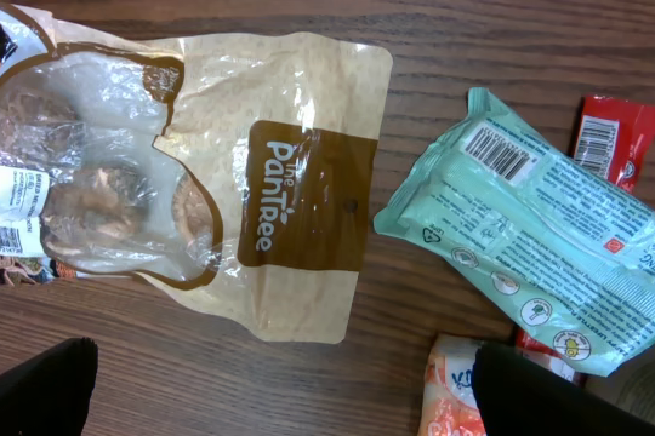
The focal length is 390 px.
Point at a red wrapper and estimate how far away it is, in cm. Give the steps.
Pixel: (620, 122)
Edges: (581, 121), (645, 150)
Size in the image = √((645 − 581)² + (150 − 121)²) = 70 px
True size ≈ 3.2 cm
Distance = focal length × true size / size in the image = 390 × 3.2 / 70 = 17.8 cm
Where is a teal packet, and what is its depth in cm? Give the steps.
Pixel: (558, 244)
Edges: (501, 306), (595, 175)
Size in the image = √((595 − 501)² + (306 − 175)²) = 161 px
True size ≈ 6.6 cm
Distance = focal length × true size / size in the image = 390 × 6.6 / 161 = 16.0 cm
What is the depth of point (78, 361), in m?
0.088
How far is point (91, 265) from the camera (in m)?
0.208
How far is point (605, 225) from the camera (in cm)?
15.9
